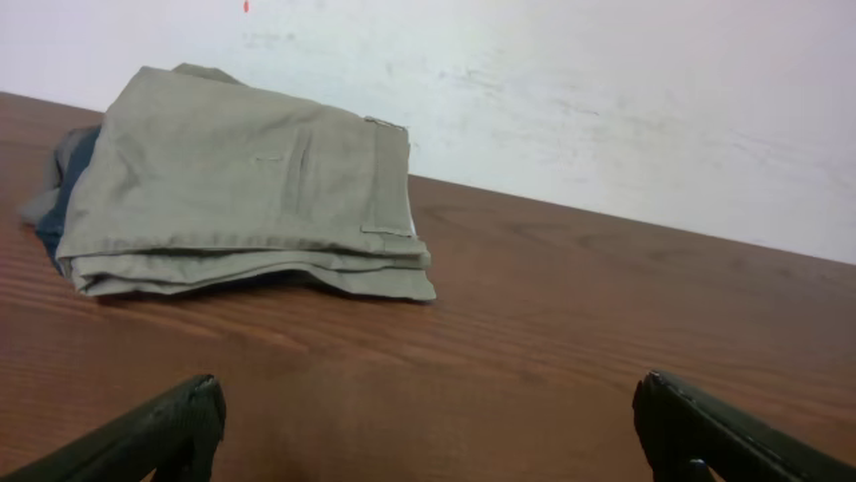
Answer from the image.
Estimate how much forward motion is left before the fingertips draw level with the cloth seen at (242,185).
The cloth seen at (242,185) is 10.0in ahead.
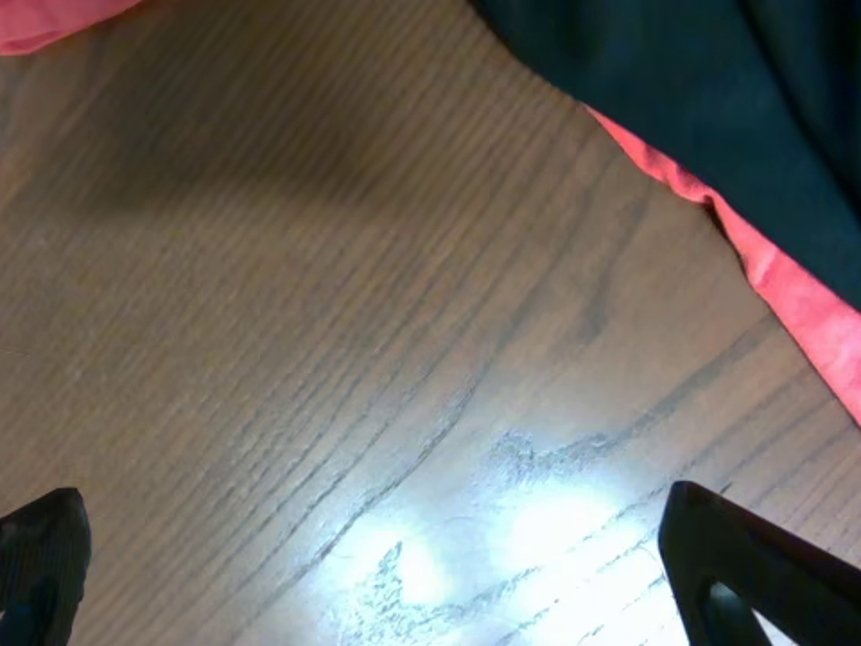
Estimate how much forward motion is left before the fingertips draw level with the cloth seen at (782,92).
The cloth seen at (782,92) is 4.8in ahead.
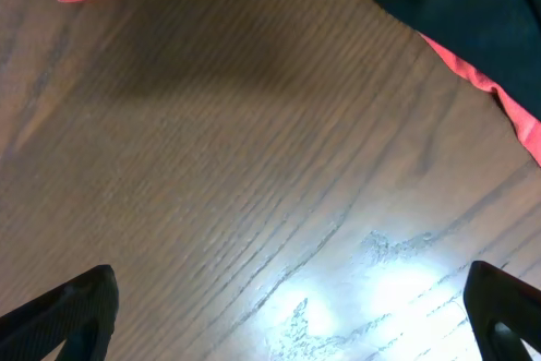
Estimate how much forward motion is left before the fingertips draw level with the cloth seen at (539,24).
The cloth seen at (539,24) is 4.8in ahead.
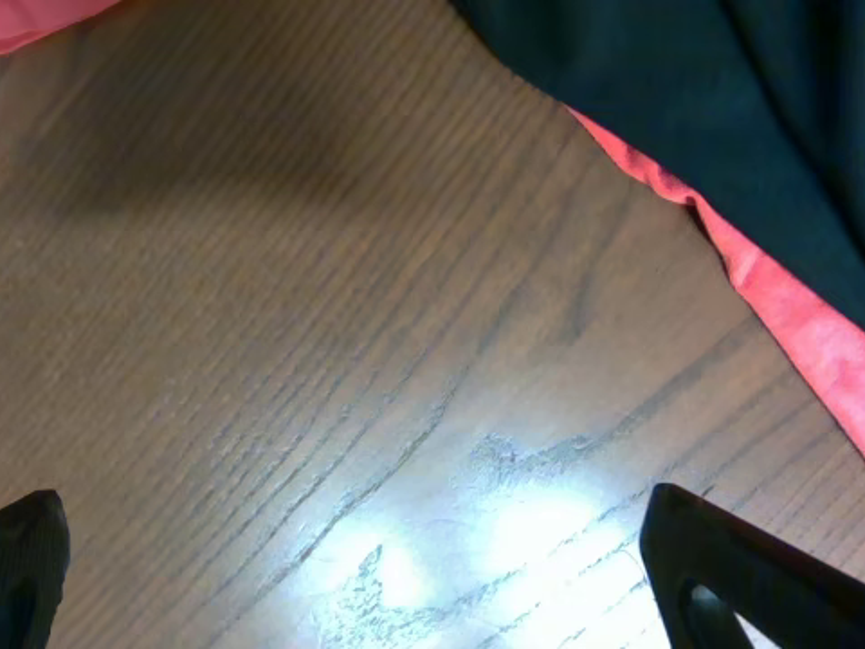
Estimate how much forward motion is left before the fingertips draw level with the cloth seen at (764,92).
The cloth seen at (764,92) is 4.8in ahead.
